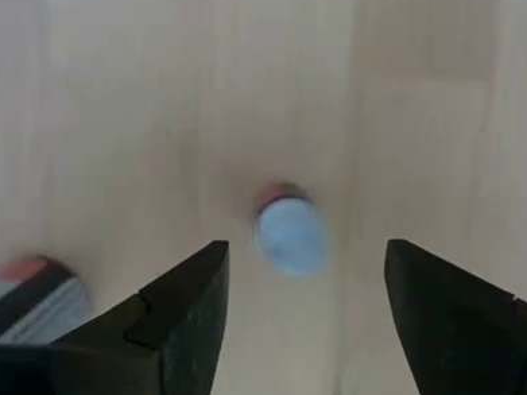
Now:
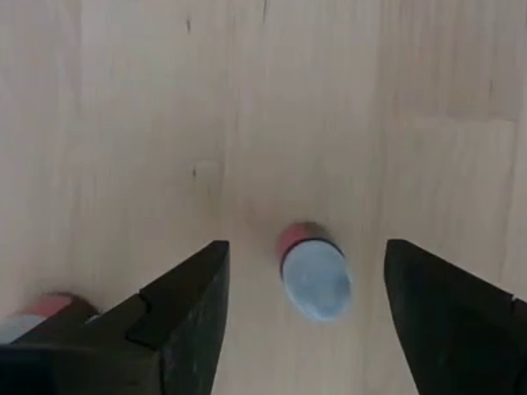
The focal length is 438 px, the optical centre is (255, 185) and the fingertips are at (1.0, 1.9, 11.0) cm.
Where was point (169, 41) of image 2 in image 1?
[141, 0]
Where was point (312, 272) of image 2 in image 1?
[287, 229]
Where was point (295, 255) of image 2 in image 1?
[271, 213]
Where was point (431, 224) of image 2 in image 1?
[403, 184]
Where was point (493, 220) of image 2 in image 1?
[462, 180]
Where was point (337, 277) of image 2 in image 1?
[312, 232]
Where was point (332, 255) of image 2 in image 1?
[306, 212]
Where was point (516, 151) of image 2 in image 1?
[486, 112]
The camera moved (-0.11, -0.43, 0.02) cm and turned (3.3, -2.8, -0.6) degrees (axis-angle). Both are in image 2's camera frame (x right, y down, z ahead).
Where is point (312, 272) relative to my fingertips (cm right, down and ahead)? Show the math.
Match in image 1: (287, 229)
Lens distortion: small
Without the rotation = (287, 229) rotated by (-3.3, 2.8, 0.6) degrees = (308, 255)
Parallax in y = 255 - 272 = -17 px
Pixels from centre = 255 - 185 = 70 px
Depth = (focal length * move down - pixels from centre * move ahead) / parallax = (438 * (-0.43) - 70 * 0.02) / (-17) = (-188.34 - 1.4) / (-17) = -189.74 / (-17) = 11.2 cm
Right of the camera = (x - centre x) * depth / focal length = (312 - 255) * 11.2 / 438 = 1.5 cm
Down from the camera = (y - centre y) * depth / focal length = (272 - 185) * 11.2 / 438 = 2.2 cm
Offset = (right, down, depth) - fingertips = (1.5, 2.2, 11.2) - (1.0, 1.9, 11.0) = (0.5, 0.3, 0.2) cm
Would closing now pinch that exact spot? yes
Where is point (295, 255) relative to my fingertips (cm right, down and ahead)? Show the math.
Match in image 1: (271, 213)
Lens distortion: small
Without the rotation = (271, 213) rotated by (-3.3, 2.8, 0.6) degrees = (292, 239)
Parallax in y = 239 - 255 = -16 px
Pixels from centre = 239 - 185 = 54 px
Depth = (focal length * move down - pixels from centre * move ahead) / parallax = (438 * (-0.43) - 54 * 0.02) / (-16) = (-188.34 - 1.08) / (-16) = -189.42 / (-16) = 11.8 cm
Right of the camera = (x - centre x) * depth / focal length = (295 - 255) * 11.8 / 438 = 1.1 cm
Down from the camera = (y - centre y) * depth / focal length = (255 - 185) * 11.8 / 438 = 1.9 cm
Offset = (right, down, depth) - fingertips = (1.1, 1.9, 11.8) - (1.0, 1.9, 11.0) = (0.1, 0.0, 0.8) cm
Would closing now pinch that exact spot? maybe
